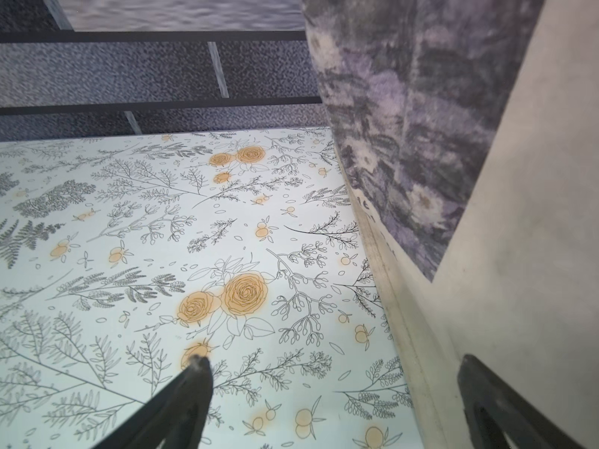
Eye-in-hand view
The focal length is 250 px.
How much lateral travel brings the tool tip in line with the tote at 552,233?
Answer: 6.7 centimeters to the right
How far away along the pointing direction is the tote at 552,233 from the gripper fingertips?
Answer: ~0.6 centimeters
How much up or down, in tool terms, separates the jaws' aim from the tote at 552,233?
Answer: 5.2 centimeters up
